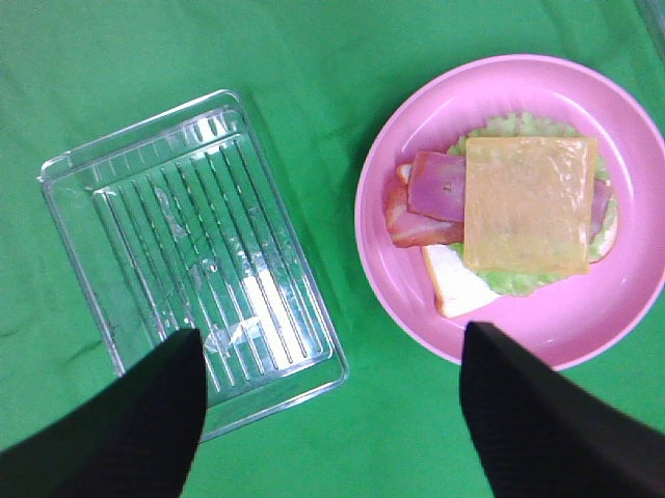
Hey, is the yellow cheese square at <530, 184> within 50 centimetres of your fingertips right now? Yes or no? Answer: yes
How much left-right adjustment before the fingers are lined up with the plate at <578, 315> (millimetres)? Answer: 175 millimetres right
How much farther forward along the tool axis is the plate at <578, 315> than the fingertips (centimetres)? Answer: roughly 20.8 centimetres
